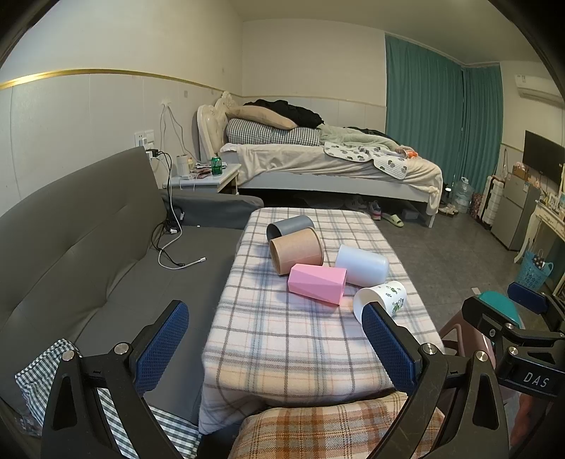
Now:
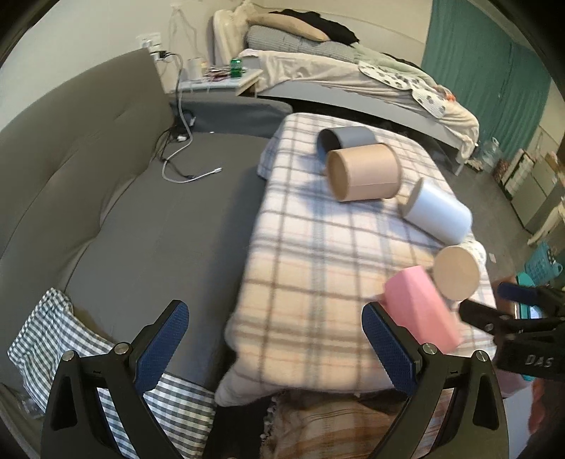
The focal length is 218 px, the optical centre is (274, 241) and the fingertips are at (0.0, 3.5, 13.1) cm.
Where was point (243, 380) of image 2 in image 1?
[208, 390]
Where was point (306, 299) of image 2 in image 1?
[249, 336]
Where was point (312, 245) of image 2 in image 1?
[256, 304]
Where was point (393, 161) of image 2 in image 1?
[315, 240]
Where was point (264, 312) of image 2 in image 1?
[222, 344]
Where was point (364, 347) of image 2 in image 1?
[290, 364]
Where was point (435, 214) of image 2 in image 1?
[354, 269]
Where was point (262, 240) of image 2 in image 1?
[224, 303]
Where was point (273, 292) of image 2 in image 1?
[228, 332]
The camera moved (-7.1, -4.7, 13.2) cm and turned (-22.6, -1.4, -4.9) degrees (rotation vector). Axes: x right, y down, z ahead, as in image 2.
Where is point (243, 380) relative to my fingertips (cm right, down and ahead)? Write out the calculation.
Match in image 1: (208, 390)
Lens distortion: too large to triangulate
Depth by eye ≈ 18.6 cm
Right of the camera ≈ -3.1 cm
Down from the camera ≈ 14.0 cm
Offset = (right, down, depth) - fingertips = (-3.1, 14.0, 18.6) - (0.0, 3.5, 13.1) = (-3.1, 10.5, 5.5) cm
Between the fingers? no
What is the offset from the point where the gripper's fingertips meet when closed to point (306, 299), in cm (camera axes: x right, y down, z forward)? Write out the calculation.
Match in image 1: (249, 336)
Lens distortion: too large to triangulate
Depth by eye ≈ 21.7 cm
Right of the camera ≈ 3.3 cm
Down from the camera ≈ 6.0 cm
Offset = (right, down, depth) - fingertips = (3.3, 6.0, 21.7) - (0.0, 3.5, 13.1) = (3.3, 2.5, 8.6) cm
Between the fingers? no
